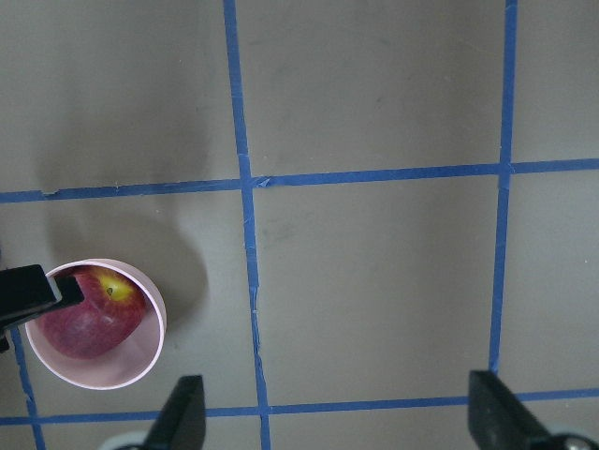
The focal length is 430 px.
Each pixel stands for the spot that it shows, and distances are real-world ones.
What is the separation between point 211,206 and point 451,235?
229 mm

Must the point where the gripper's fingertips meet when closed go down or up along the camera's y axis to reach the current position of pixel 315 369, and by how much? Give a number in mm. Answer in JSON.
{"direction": "down", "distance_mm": 92}

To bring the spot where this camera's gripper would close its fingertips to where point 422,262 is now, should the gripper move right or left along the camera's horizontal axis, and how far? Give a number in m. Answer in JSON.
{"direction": "right", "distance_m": 0.102}

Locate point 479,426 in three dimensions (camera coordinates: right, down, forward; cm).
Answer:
(5.6, 6.5, 13.7)

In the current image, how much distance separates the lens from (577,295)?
16.78 inches

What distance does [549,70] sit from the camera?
377mm

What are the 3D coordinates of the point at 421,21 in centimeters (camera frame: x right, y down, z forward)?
(9.9, -17.1, 36.8)

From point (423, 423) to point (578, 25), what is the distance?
40.8 cm

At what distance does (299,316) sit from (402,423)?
165 mm

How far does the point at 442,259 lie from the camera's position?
0.416 m

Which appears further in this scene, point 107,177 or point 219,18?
point 107,177

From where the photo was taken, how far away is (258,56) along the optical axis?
374mm

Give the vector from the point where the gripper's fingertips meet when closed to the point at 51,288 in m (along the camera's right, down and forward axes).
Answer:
(-0.182, -0.015, 0.132)

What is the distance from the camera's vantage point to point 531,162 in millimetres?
396

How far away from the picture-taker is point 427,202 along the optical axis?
0.404m

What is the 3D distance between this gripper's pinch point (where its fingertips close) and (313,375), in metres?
0.304

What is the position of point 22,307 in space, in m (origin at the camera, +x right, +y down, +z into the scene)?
(-0.177, 0.053, 0.270)

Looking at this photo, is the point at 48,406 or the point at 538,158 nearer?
the point at 538,158

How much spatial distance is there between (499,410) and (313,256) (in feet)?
0.977

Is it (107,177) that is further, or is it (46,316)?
(107,177)

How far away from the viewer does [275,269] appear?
420mm

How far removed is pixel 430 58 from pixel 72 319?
377 mm

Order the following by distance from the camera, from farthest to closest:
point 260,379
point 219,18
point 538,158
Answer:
point 260,379
point 538,158
point 219,18

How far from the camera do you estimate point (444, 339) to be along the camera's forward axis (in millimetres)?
437

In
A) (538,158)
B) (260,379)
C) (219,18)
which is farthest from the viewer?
(260,379)

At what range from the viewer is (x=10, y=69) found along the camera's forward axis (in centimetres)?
37.5

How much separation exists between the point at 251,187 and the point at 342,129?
0.321 ft
